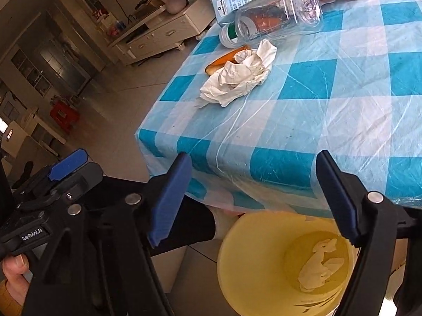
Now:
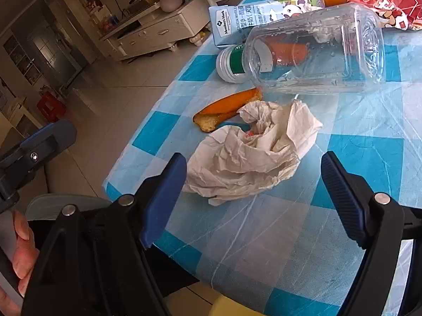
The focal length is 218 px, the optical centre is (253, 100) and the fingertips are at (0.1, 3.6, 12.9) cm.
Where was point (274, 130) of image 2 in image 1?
[252, 56]
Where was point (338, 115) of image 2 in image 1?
[297, 53]
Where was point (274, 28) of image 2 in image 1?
[249, 4]
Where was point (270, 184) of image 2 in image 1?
[251, 86]
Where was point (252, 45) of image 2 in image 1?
[240, 18]
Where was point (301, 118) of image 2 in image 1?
[265, 46]
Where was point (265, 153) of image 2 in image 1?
[246, 66]
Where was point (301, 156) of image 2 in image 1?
[266, 65]
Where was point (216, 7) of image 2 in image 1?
out of view
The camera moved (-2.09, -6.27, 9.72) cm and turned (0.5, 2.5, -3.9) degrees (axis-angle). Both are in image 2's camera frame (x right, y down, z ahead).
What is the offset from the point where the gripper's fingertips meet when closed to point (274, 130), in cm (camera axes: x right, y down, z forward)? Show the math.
In image 1: (252, 56)
Lens distortion: small
With the camera's turn undone = (252, 56) rotated by (-0.5, -2.5, 3.9) degrees = (245, 58)
Disparity in y = 58 - 130 = -72 px
Pixels from centre = 58 - 100 = -42 px
Depth = (focal length × move down - pixels from centre × move ahead) / disparity = (218 × (-6.27) - (-42) × 9.72) / (-72) = (-1366.86 - (-408.24)) / (-72) = -958.62 / (-72) = 13.3 cm
Right of the camera = (x - centre x) × depth / focal length = (274 - 253) × 13.3 / 218 = 1.3 cm
Down from the camera = (y - centre y) × depth / focal length = (130 - 100) × 13.3 / 218 = 1.8 cm
Offset = (right, down, depth) - fingertips = (1.3, 1.8, 13.3) - (0.1, 3.6, 12.9) = (1.2, -1.8, 0.4) cm
If I closed now, would that point be between the fingertips? maybe
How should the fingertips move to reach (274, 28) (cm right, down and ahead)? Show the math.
In image 1: (249, 4)
Lens distortion: small
With the camera's turn undone = (249, 4) rotated by (-0.5, -2.5, 3.9) degrees = (246, 6)
Disparity in x = 246 - 274 = -28 px
Pixels from centre = 246 - 253 = -7 px
Depth = (focal length × move right - pixels from centre × move ahead) / disparity = (218 × (-2.09) - (-7) × 9.72) / (-28) = (-455.62 - (-68.04)) / (-28) = -387.58 / (-28) = 13.8 cm
Right of the camera ≈ 1.4 cm
Down from the camera ≈ -4.8 cm
Offset = (right, down, depth) - fingertips = (1.4, -4.8, 13.8) - (0.1, 3.6, 12.9) = (1.3, -8.4, 0.9) cm
If I closed now, would that point be between the fingertips? no
